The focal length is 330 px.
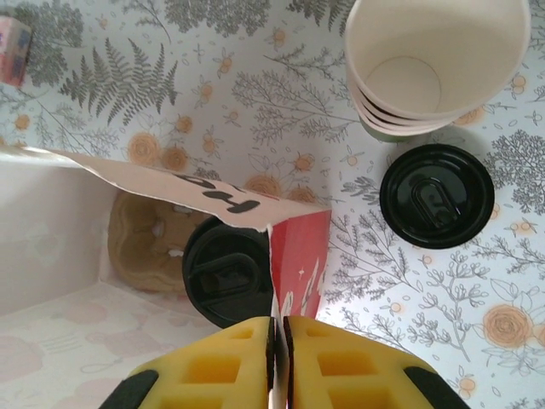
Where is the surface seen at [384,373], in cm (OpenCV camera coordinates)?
(2.0, 3.1, 6.1)

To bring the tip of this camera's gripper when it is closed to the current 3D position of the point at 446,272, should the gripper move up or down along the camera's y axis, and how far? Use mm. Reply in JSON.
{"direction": "down", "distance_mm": 28}

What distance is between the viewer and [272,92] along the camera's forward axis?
34.5cm

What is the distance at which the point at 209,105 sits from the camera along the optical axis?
360 mm

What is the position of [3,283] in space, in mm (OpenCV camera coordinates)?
(-155, 45, 188)

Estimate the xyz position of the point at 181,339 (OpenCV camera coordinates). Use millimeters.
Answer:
(-63, 92, 224)

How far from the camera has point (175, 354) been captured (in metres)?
0.069

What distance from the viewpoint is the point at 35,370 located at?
156mm

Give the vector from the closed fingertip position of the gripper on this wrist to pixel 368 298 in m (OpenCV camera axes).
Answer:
(0.091, 0.057, 0.234)

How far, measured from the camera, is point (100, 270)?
278mm

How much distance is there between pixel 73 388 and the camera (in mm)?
151

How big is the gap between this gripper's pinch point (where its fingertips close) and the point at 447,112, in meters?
0.141

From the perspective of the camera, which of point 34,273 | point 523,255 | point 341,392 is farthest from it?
point 523,255

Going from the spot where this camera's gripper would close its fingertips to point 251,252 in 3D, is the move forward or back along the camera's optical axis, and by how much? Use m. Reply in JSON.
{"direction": "forward", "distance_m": 0.109}

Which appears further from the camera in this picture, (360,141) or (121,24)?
(121,24)

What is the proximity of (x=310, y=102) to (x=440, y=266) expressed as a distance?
203 mm

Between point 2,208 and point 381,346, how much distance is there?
20.7 centimetres

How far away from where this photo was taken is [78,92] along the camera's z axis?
15.55 inches

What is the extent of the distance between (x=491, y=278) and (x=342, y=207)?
15.0 cm

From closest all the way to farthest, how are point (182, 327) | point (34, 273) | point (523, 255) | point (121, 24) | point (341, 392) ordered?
point (341, 392) → point (34, 273) → point (182, 327) → point (523, 255) → point (121, 24)

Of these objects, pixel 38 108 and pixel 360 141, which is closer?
pixel 360 141

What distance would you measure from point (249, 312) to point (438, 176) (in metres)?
0.207

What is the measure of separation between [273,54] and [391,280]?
0.257m

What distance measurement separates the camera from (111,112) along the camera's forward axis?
1.265 ft

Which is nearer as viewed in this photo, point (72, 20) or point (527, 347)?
point (527, 347)

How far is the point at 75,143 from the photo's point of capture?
1.301ft

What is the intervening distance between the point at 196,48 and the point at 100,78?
12.5 centimetres
